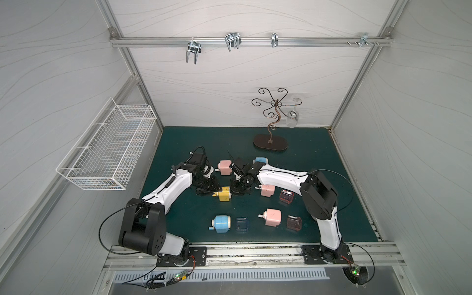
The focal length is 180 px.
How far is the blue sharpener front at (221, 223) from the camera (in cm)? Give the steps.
Edge pixels: (211, 223), (231, 223)
Real size ≈ 8.4 cm
Size in the image = 231 - 211 = 20 px
Depth = focal length · real size / size in the image = 180 · 8.4 / 20 = 75.6 cm
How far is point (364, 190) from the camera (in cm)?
97.6
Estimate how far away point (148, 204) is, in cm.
46.1
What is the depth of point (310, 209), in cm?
53.1
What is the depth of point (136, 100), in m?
0.98
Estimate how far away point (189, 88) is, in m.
1.04
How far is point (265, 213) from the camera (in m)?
0.80
